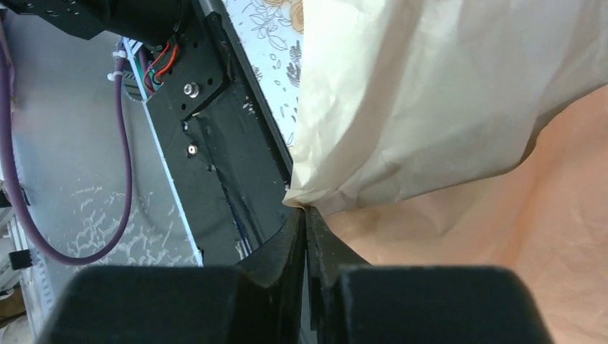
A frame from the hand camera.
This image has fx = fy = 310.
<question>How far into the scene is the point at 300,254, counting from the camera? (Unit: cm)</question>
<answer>8.9 centimeters</answer>
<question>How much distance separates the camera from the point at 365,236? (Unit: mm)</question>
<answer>203 millimeters</answer>
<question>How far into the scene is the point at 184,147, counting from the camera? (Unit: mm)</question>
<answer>297 millimeters</answer>
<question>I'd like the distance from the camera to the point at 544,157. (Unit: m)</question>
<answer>0.165 meters</answer>
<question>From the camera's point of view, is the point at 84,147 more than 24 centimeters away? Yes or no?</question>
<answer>Yes</answer>
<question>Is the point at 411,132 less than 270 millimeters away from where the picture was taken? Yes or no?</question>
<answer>Yes</answer>
